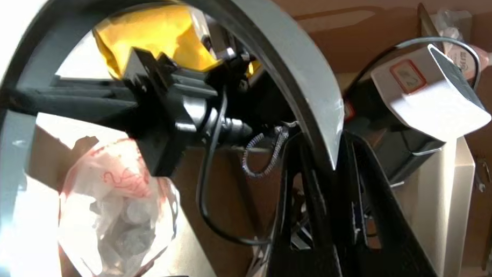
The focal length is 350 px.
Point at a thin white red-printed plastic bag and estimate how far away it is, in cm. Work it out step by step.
Pixel: (119, 201)
Edge pixels: (71, 168), (154, 259)
Size in pixels = sqrt((154 - 71)^2 + (259 - 168)^2) = 123 px
Physical size ≈ 25.6 cm
Distance from the camera = focal length * physical size / size in pixels = 350 * 25.6 / 123 = 72.8 cm
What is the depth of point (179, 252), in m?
1.077
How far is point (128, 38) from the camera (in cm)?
79.9
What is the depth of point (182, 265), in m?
1.082
